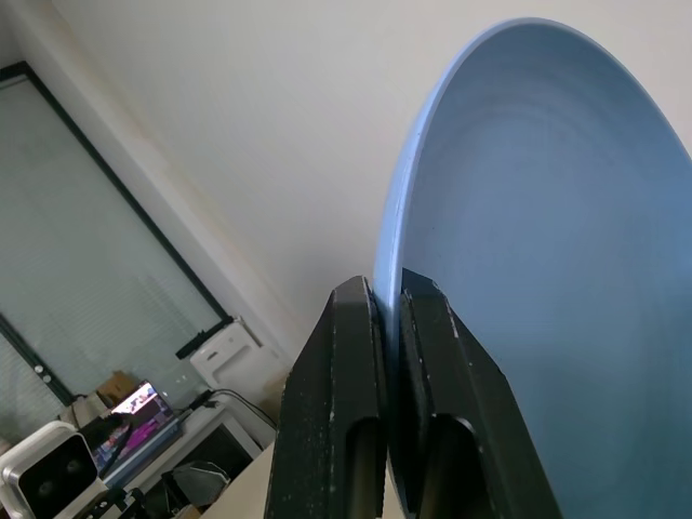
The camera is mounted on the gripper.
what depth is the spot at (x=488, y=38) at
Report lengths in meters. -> Relative to the camera, the spot at (x=488, y=38) sits at a depth of 0.117 m.
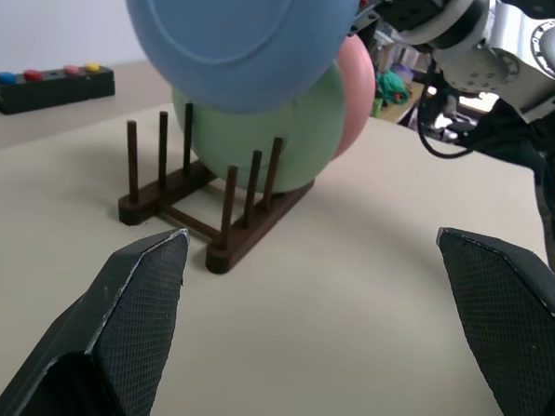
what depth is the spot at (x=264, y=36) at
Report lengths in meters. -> Relative to the camera, the spot at (x=264, y=36) sits at a depth of 0.217 m.
